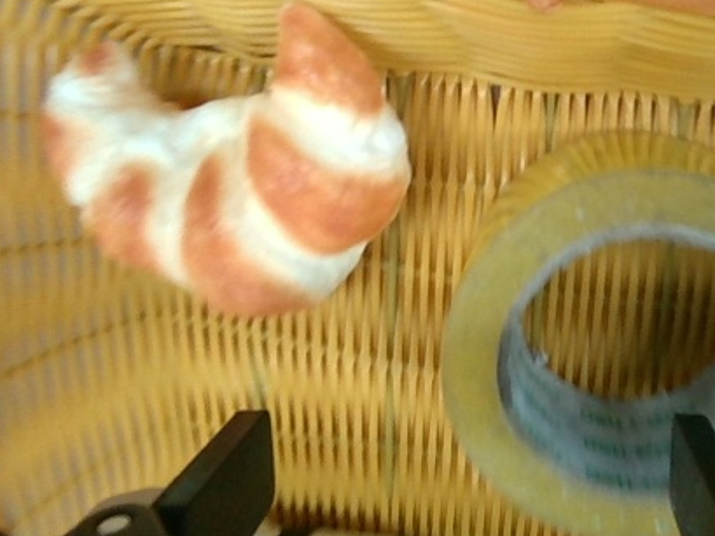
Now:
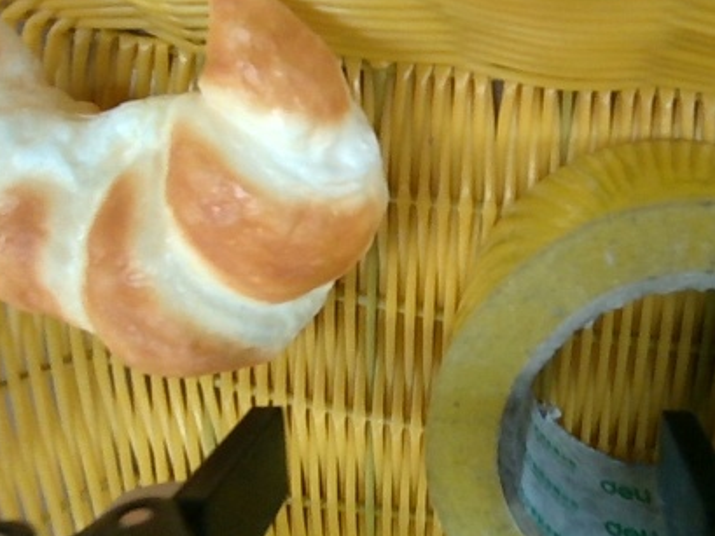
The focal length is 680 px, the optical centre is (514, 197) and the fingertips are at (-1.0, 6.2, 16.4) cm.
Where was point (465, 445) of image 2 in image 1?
[472, 362]
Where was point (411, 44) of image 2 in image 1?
[428, 57]
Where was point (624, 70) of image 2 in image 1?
[595, 77]
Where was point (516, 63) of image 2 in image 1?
[510, 71]
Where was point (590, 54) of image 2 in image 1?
[566, 64]
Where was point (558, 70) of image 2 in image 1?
[543, 77]
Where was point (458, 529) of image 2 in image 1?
[465, 431]
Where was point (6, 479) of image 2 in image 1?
[92, 415]
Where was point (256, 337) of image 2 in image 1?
[308, 284]
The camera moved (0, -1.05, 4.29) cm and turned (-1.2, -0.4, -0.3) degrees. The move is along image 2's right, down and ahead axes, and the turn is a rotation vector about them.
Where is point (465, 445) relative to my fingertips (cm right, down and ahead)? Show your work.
Match in image 1: (472, 362)
Lens distortion: small
Without the rotation = (472, 362) rotated by (1.2, 0.4, 0.3) degrees = (476, 347)
Parallax in y = 347 - 445 = -98 px
Pixels from centre = 347 - 197 = 150 px
Depth = (focal length * move down - pixels from centre * move ahead) / parallax = (680 * (-1.05) - 150 * 4.29) / (-98) = (-714 - 643.5) / (-98) = -1357.5 / (-98) = 13.9 cm
Right of the camera = (x - centre x) * depth / focal length = (465 - 514) * 13.9 / 680 = -1.0 cm
Down from the camera = (y - centre y) * depth / focal length = (445 - 197) * 13.9 / 680 = 5.1 cm
Offset = (right, down, depth) - fingertips = (-1.0, 5.1, 13.9) - (-1.0, 6.2, 16.4) = (0.0, -1.1, -2.5) cm
Would the fingertips close on that exact spot? maybe
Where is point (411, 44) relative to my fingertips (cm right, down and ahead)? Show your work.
Match in image 1: (428, 57)
Lens distortion: small
Without the rotation = (428, 57) rotated by (1.2, 0.4, 0.3) degrees = (433, 42)
Parallax in x = 433 - 411 = 22 px
Pixels from centre = 433 - 514 = -81 px
Depth = (focal length * move right - pixels from centre * move ahead) / parallax = (680 * 0 - (-81) * 4.29) / 22 = (0 - (-347.49)) / 22 = 347.49 / 22 = 15.8 cm
Right of the camera = (x - centre x) * depth / focal length = (411 - 514) * 15.8 / 680 = -2.4 cm
Down from the camera = (y - centre y) * depth / focal length = (44 - 197) * 15.8 / 680 = -3.6 cm
Offset = (right, down, depth) - fingertips = (-2.4, -3.6, 15.8) - (-1.0, 6.2, 16.4) = (-1.4, -9.8, -0.6) cm
Would the fingertips close on that exact spot? no
